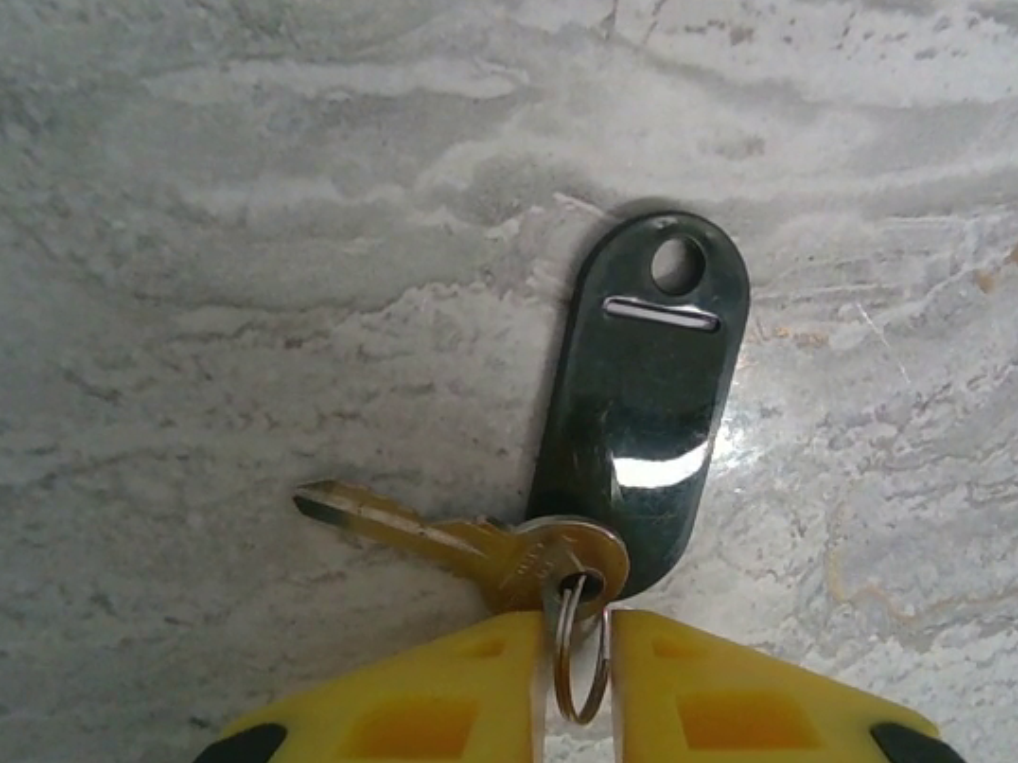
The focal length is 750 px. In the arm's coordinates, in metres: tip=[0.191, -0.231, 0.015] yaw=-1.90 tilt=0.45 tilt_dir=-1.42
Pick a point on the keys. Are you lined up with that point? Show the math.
Keys: at (426, 534)
Spot straight below the gripper: (571, 646)
Error right in the picture ≈ -0.017 m
Error up in the picture ≈ 0.019 m
Picture right, in the arm's axes = (cos(yaw), sin(yaw)) = (cos(-1.90), sin(-1.90)) = (-0.323, -0.946)
Picture up, in the arm's axes = (-sin(yaw), cos(yaw)) = (0.946, -0.323)
Move = error right × picture right + error up × picture up = -0.017 × (-0.323, -0.946) + 0.019 × (0.946, -0.323) = (0.023, 0.010) m
Target = tip + move = (0.191, -0.231) + (0.023, 0.010) = (0.214, -0.221) m
Distance to move = √(0.023² + 0.010²) = 0.025 m
Lined up (within 0.02 m)? 0.025 ≥ 0.02, so no
